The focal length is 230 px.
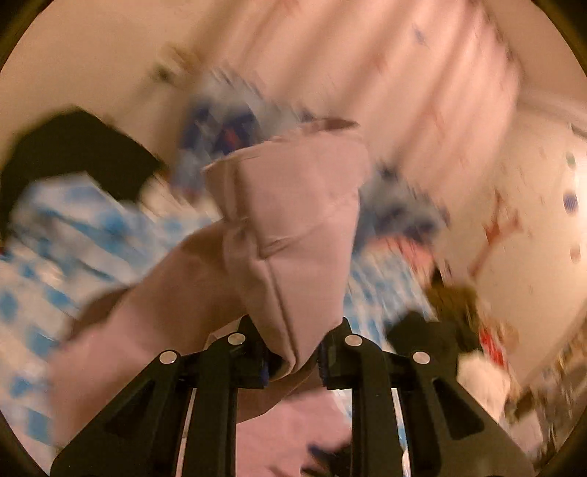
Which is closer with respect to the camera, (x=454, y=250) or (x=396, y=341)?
(x=396, y=341)

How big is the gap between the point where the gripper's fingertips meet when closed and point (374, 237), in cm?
124.5

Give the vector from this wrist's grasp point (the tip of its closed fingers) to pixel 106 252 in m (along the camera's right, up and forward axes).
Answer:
(-0.397, 0.007, 0.228)

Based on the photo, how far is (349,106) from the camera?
0.83m

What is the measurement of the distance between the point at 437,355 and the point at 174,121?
142.1 centimetres

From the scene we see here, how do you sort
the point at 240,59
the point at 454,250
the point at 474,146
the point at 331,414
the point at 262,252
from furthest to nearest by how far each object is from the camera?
the point at 454,250, the point at 474,146, the point at 240,59, the point at 331,414, the point at 262,252

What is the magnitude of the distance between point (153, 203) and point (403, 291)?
1098 millimetres

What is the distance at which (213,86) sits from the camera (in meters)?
0.66

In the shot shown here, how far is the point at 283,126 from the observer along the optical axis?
0.84m

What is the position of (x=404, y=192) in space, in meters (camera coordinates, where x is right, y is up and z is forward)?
(0.638, 0.267, 1.142)

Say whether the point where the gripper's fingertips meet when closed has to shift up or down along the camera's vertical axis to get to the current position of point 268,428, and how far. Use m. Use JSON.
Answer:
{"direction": "down", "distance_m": 0.292}

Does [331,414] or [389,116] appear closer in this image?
[331,414]

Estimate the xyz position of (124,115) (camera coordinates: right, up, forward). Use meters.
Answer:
(-0.716, 0.531, 0.643)

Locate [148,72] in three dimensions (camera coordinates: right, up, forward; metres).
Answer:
(-0.622, 0.722, 0.611)

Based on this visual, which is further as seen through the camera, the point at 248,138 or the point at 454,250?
the point at 454,250

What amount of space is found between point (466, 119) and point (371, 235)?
993mm

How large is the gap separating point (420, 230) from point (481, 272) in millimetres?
669

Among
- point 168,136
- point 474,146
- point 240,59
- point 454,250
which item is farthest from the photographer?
point 454,250

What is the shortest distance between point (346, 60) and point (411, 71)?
0.35 m

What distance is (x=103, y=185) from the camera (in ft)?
1.19

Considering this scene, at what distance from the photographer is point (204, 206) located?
70.8cm

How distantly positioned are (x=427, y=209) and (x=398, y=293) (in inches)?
26.18

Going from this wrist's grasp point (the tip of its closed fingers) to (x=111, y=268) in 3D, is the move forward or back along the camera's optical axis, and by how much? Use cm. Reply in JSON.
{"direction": "forward", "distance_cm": 23.4}

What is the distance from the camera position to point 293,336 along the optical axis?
0.232ft

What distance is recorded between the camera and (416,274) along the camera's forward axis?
1.22 meters

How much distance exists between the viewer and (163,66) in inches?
24.92

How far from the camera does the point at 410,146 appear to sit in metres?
0.97
